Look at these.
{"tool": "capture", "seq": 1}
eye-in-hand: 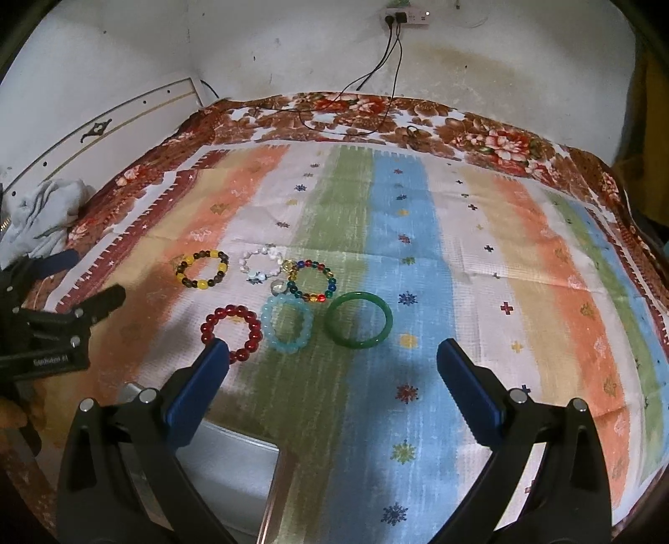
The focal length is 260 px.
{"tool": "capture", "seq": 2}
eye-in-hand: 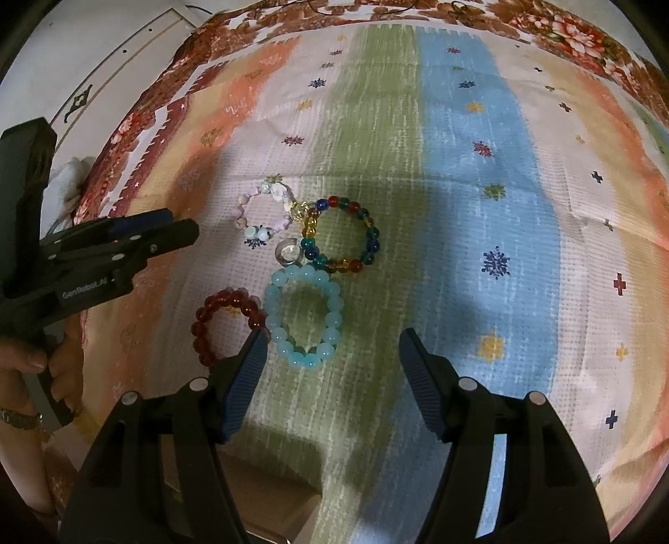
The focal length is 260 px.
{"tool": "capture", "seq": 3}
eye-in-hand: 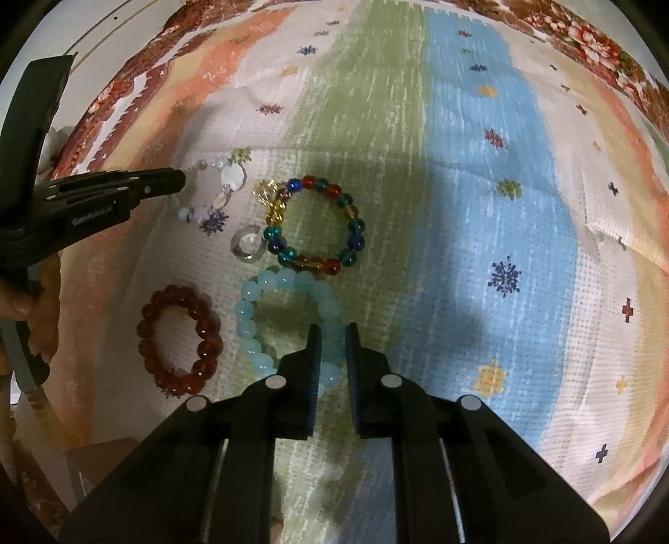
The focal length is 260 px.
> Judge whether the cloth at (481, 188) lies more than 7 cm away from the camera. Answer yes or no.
Yes.
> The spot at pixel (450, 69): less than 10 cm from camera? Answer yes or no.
No.
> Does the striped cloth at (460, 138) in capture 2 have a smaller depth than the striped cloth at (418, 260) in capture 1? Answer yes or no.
Yes.
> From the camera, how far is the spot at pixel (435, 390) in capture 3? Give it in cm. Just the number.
11.6
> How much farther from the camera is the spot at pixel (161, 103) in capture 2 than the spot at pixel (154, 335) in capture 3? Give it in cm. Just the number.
27.1
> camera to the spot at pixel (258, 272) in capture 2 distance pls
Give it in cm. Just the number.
20.1
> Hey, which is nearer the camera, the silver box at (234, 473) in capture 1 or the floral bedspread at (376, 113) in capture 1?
silver box
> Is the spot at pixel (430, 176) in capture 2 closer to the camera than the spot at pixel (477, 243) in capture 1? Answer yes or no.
Yes.
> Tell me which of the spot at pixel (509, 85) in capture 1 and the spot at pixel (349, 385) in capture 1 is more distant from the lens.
spot at pixel (509, 85) in capture 1
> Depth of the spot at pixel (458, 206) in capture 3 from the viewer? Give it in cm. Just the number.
14.0
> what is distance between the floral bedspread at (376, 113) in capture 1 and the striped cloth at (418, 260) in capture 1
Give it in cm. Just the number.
72.4
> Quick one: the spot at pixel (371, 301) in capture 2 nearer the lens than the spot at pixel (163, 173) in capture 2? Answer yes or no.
Yes.
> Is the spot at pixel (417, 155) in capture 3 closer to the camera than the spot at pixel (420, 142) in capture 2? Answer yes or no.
Yes.
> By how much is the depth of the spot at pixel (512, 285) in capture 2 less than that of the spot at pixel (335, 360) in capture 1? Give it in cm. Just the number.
9.7
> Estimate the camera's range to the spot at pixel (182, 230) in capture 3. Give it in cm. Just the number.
16.6
